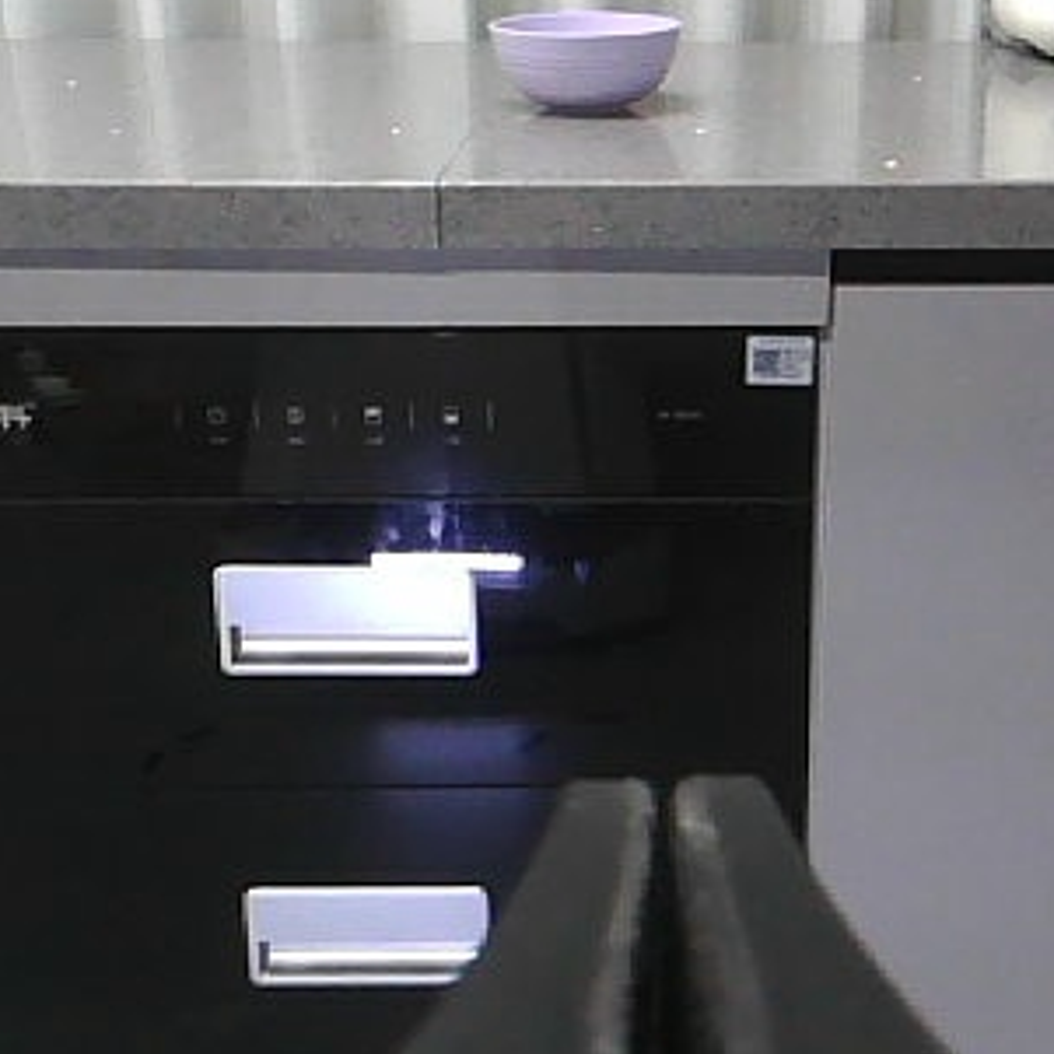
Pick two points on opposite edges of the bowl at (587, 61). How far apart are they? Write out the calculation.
Physical size ≈ 11.6 cm
Opposite edges: (498, 61), (670, 61)
Size in pixels = 670 − 498 = 172 px
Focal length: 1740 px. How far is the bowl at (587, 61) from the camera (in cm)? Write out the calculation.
Depth = focal length × physical size ÷ size in pixels = 1740 × 11.6 ÷ 172 = 117.3 cm
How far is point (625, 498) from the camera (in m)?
1.06
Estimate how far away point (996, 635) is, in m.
1.09
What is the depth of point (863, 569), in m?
1.07
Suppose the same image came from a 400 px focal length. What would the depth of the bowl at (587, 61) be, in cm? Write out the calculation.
Depth = focal length × physical size ÷ size in pixels = 400 × 11.6 ÷ 172 = 27.0 cm
